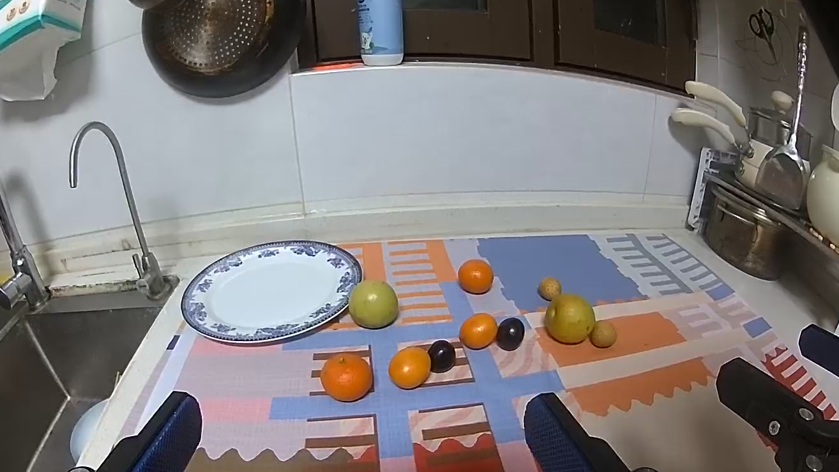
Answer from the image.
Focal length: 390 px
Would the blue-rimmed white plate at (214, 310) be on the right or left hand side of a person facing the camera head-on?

right

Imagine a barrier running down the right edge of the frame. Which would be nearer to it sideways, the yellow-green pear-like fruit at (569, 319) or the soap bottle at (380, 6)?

the yellow-green pear-like fruit

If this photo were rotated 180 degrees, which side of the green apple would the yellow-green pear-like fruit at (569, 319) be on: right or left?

left

